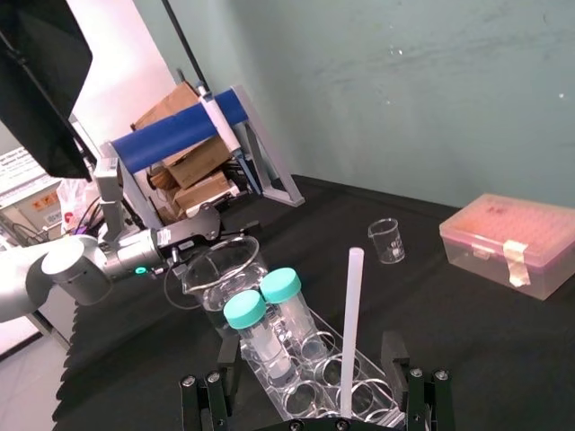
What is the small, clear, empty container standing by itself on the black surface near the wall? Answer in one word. Beaker
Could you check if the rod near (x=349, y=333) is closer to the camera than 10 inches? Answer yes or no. yes
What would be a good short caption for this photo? Robot arms at a lab bench
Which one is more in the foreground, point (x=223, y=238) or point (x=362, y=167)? point (x=223, y=238)
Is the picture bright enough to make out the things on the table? Yes, it's well lit
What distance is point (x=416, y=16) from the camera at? roughly 28.8 inches
